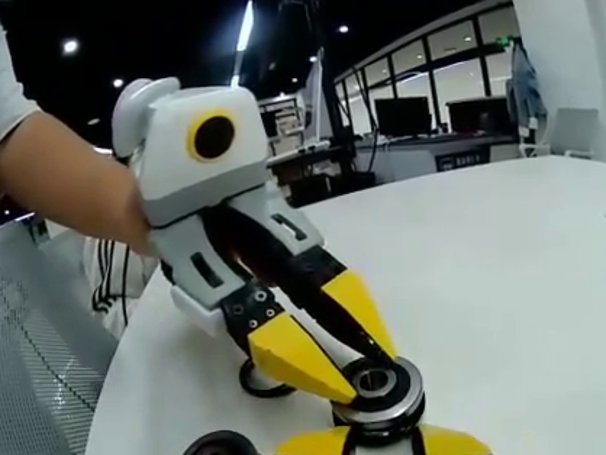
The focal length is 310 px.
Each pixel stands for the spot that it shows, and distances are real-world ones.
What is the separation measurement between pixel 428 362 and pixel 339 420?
6.1cm

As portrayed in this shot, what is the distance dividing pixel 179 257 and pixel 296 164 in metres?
0.618

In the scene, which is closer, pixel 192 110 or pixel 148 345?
pixel 192 110

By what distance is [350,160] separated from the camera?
33.14 inches

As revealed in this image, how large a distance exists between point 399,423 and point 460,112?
336.5 centimetres

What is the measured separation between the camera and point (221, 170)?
0.532 ft

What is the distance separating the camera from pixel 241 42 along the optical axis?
3111 mm

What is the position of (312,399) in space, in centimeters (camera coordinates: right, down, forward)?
(0.2, 8.7, 14.1)

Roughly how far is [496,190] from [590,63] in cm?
209.3

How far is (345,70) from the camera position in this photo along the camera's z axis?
15.331 feet

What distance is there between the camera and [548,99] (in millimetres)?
1650

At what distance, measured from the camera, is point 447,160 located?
190.3 centimetres

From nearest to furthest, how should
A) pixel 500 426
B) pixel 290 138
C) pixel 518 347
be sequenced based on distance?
pixel 500 426
pixel 518 347
pixel 290 138

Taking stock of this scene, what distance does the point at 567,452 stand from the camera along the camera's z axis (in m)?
0.059

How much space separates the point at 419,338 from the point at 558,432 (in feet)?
0.324

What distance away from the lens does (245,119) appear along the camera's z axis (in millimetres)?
159

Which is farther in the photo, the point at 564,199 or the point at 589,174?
the point at 589,174

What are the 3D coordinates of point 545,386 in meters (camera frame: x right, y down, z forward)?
(0.110, 0.070, 0.094)

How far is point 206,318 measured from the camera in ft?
0.419

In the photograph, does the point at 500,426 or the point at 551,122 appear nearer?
the point at 500,426

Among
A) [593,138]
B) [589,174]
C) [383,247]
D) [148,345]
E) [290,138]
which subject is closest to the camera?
[148,345]

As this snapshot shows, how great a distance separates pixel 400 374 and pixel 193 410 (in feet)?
0.413

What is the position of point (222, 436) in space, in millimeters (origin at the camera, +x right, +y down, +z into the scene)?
(-41, 88, 110)
